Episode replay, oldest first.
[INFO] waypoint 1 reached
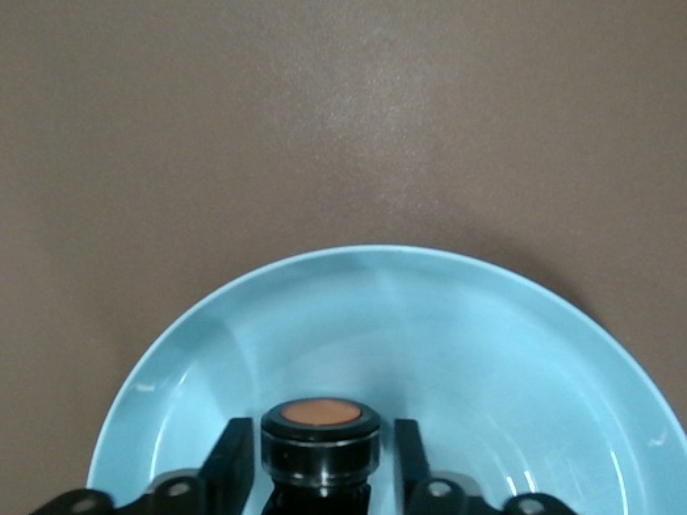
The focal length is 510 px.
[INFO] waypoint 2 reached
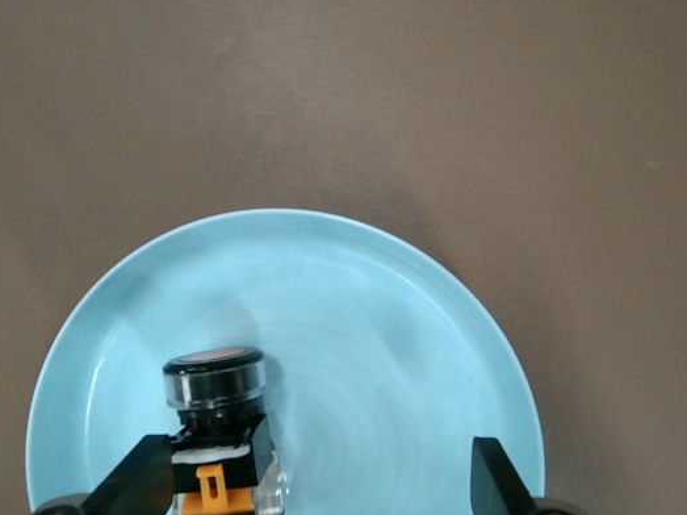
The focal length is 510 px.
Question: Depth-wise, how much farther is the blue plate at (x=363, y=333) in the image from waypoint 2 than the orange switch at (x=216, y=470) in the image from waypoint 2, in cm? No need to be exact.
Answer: About 3 centimeters.

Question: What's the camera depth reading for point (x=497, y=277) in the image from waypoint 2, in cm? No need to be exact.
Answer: The camera is 19 centimeters from point (x=497, y=277) in the image from waypoint 2.

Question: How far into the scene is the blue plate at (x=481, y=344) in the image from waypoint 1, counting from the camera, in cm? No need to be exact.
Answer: That's 16 centimeters.

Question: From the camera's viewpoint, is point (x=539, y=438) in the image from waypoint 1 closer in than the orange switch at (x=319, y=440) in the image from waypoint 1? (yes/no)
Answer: No

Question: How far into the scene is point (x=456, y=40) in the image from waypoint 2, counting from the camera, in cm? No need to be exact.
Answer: 19 centimeters.

